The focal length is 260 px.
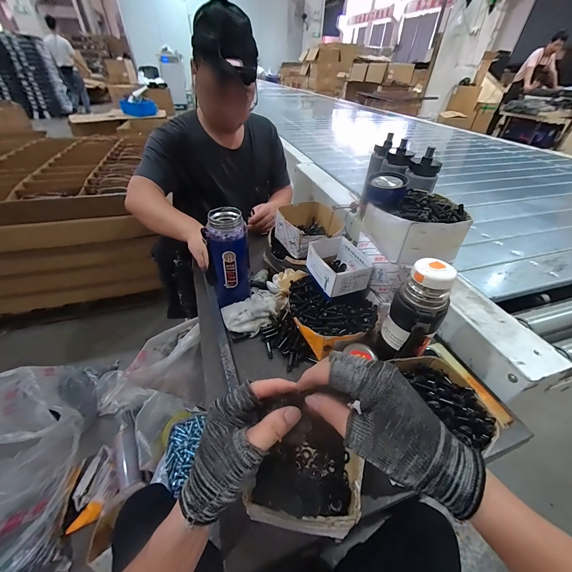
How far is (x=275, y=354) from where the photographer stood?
0.506 meters

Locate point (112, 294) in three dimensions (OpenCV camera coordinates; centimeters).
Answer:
(-90.2, 4.6, 134.2)

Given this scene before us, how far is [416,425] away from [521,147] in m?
2.201

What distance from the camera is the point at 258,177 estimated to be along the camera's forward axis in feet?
3.285

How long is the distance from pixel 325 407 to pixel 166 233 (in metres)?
0.620

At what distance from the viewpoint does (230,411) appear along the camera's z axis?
26.0 cm

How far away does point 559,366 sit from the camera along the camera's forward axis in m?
0.432

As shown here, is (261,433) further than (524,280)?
No

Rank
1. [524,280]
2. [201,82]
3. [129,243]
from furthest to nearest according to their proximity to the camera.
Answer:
[129,243]
[201,82]
[524,280]

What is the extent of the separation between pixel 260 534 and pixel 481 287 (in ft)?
2.085

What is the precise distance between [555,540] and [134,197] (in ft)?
3.069

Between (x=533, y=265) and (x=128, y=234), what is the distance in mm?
1481

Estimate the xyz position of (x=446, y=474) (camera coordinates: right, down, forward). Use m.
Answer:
(0.116, 0.135, 0.186)

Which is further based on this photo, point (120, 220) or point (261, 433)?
point (120, 220)

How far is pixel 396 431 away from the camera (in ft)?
0.638

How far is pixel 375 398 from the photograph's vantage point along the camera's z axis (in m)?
0.205

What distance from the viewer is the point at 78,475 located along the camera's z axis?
0.813 meters

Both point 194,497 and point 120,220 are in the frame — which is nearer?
point 194,497

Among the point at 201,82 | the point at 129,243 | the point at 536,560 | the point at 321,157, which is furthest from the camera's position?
the point at 321,157

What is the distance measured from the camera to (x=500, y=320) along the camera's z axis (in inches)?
20.14

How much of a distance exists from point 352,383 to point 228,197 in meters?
0.898

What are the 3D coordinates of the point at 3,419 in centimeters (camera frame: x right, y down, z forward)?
(-87.5, 41.4, 79.9)

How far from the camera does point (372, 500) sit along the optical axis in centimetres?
34.8
